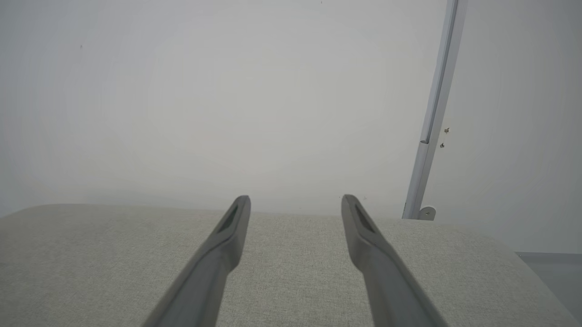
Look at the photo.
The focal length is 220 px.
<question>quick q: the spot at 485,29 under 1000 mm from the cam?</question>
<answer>yes</answer>
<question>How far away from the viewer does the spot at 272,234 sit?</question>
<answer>392 mm</answer>
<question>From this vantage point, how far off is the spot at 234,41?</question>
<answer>467 mm</answer>
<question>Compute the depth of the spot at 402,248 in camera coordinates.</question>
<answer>356 mm</answer>
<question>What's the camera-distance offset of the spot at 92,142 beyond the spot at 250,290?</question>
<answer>314 mm</answer>
